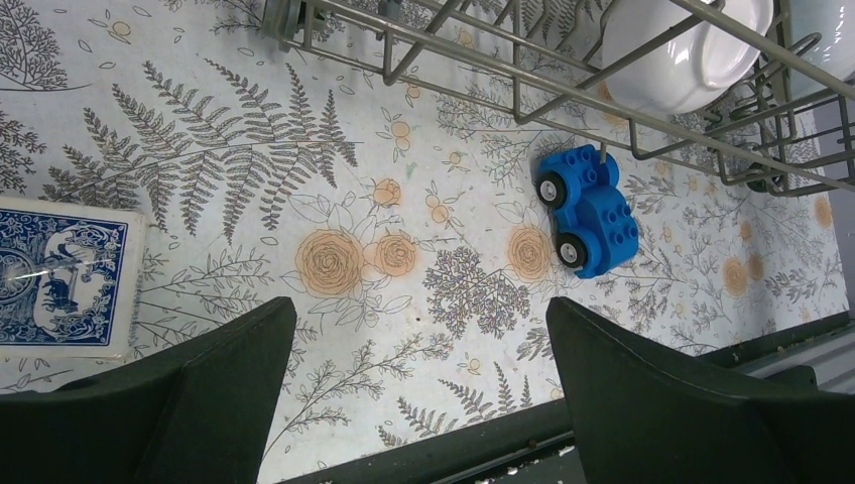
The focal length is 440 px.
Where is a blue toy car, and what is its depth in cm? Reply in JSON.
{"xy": [577, 180], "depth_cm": 30.5}
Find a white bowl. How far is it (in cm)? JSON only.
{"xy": [684, 75], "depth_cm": 26.3}
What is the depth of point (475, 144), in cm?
30.8
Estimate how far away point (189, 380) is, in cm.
8.2
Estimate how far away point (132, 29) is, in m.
0.220
